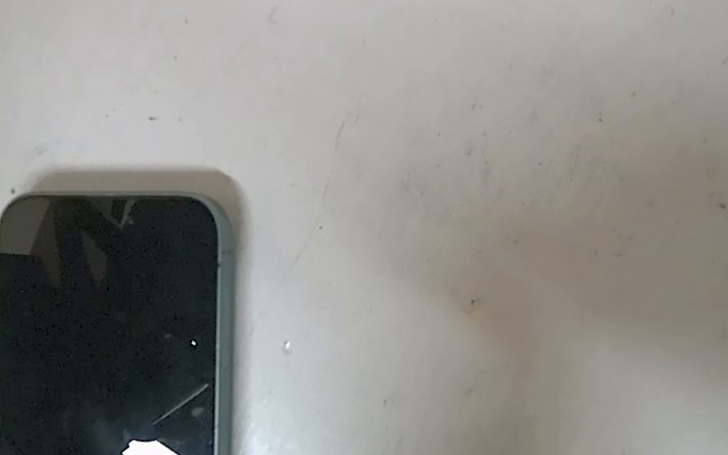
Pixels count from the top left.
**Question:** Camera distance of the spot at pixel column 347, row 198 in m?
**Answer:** 0.182

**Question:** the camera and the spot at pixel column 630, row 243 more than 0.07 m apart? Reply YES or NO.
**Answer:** YES

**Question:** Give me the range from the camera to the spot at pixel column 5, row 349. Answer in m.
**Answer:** 0.190

